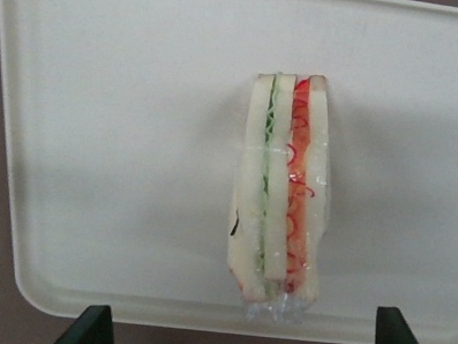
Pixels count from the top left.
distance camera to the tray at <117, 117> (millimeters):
311
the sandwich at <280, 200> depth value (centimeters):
24
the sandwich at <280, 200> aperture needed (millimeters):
52
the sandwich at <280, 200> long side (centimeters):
14
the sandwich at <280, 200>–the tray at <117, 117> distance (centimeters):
14
